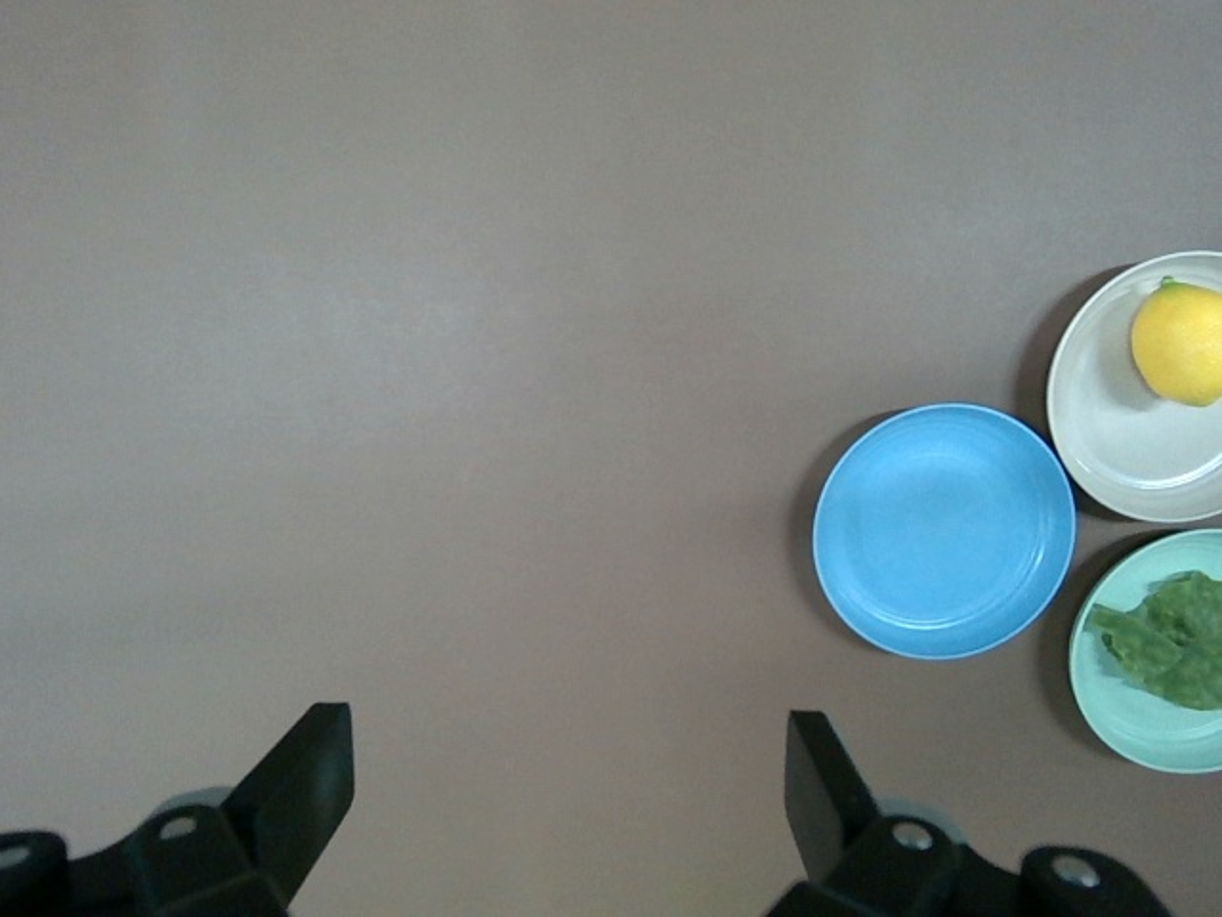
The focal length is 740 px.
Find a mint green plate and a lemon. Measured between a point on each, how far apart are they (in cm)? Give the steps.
Mint green plate: at (1142, 726), depth ≈ 59.1 cm
Lemon: at (1177, 325), depth ≈ 50.1 cm
Difference across the image ≈ 30.9 cm
Depth difference = 59.1 - 50.1 = 9.0 cm
Straight-line distance = sqrt(difference across the image^2 + depth difference^2) = sqrt(30.9^2 + 9.0^2) = 32.2 cm
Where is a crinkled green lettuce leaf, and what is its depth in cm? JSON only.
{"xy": [1165, 640], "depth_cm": 56.3}
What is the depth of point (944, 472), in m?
0.573
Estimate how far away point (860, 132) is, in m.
0.542
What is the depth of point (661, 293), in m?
0.562
